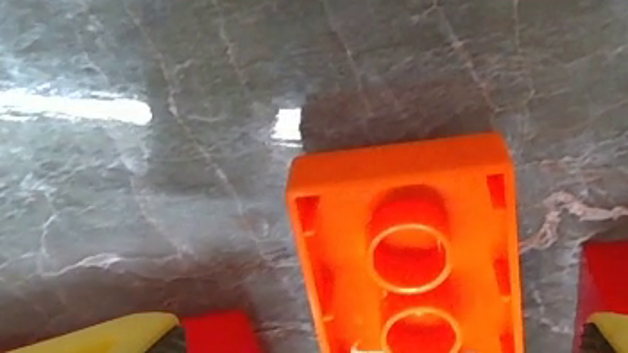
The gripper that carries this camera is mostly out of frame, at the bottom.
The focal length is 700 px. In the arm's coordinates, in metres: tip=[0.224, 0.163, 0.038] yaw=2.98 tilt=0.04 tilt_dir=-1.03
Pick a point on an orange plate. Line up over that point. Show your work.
Orange plate: at (405, 235)
Going straight down, the gripper lands at: (384, 281)
Offset right in the image ≈ 0.003 m
Offset up in the image ≈ 0.006 m
Image right, in the arm's axes = (cos(yaw), sin(yaw)) = (cos(2.98), sin(2.98)) = (-0.987, 0.161)
Image up, in the arm's axes = (-sin(yaw), cos(yaw)) = (-0.161, -0.987)
Move = offset right × image right + offset up × image up = 0.003 × (-0.987, 0.161) + 0.006 × (-0.161, -0.987) = (-0.004, -0.005) m
Target = tip + move = (0.224, 0.163) + (-0.004, -0.005) = (0.220, 0.158) m
Length of the move = √((-0.004)² + (-0.005)²) = 0.006 m
Lined up before moving (within 0.02 m)? 0.006 < 0.02, so yes
